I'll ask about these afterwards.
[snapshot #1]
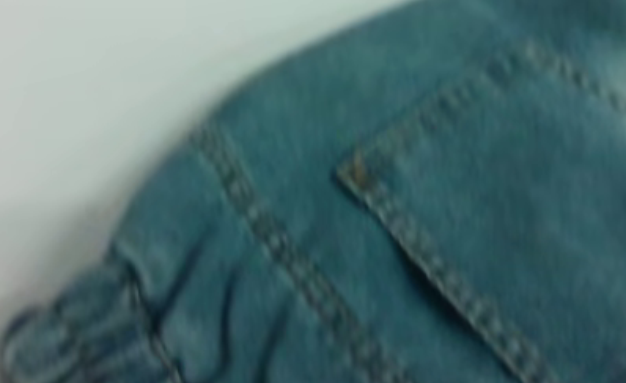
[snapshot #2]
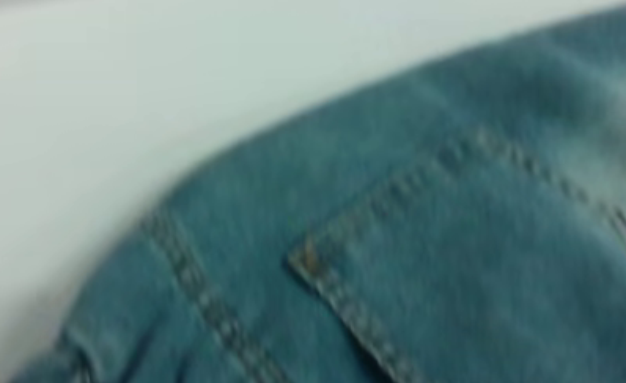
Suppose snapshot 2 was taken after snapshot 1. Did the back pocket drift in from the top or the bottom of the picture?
the top
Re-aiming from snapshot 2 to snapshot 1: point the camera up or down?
down
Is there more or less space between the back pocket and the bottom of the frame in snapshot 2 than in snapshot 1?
less
